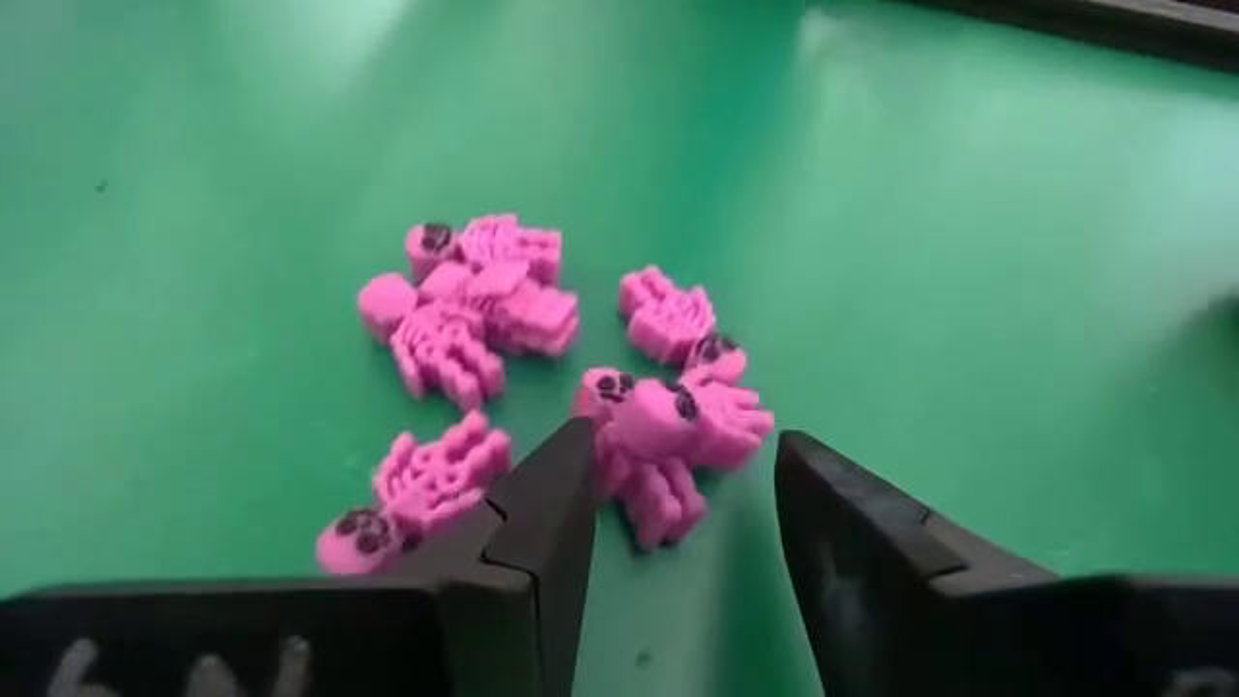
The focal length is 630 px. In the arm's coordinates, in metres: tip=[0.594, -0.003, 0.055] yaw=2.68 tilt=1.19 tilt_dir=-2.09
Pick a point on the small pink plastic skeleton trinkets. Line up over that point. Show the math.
Small pink plastic skeleton trinkets: at (533, 316)
Spot straight below the gripper: (683, 456)
Gap right in the image ≈ -0.030 m
Gap up in the image ≈ 0.033 m
Image right, in the arm's axes = (cos(yaw), sin(yaw)) = (cos(2.68), sin(2.68)) = (-0.895, 0.445)
Image up, in the arm's axes = (-sin(yaw), cos(yaw)) = (-0.445, -0.895)
Move = gap right × image right + gap up × image up = -0.030 × (-0.895, 0.445) + 0.033 × (-0.445, -0.895) = (0.012, -0.043) m
New position = tip + move = (0.594, -0.003) + (0.012, -0.043) = (0.606, -0.046) m
Distance to move = √(0.012² + (-0.043)²) = 0.045 m
Already lined up (within 0.02 m)? 0.045 ≥ 0.02, so no
